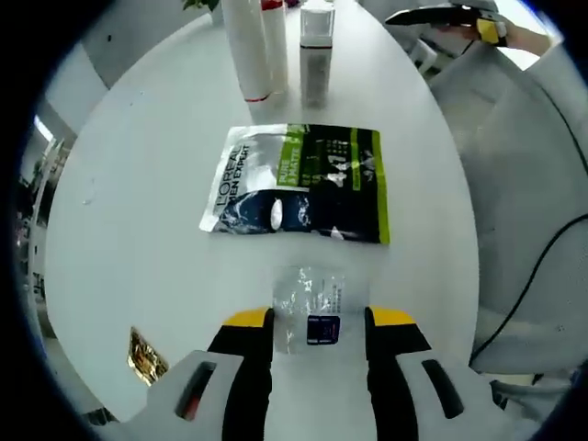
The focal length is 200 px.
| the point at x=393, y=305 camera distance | 14 cm |
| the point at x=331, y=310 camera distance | 12 cm |
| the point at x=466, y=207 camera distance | 17 cm |
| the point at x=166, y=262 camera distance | 14 cm |
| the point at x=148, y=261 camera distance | 14 cm |
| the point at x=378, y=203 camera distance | 16 cm |
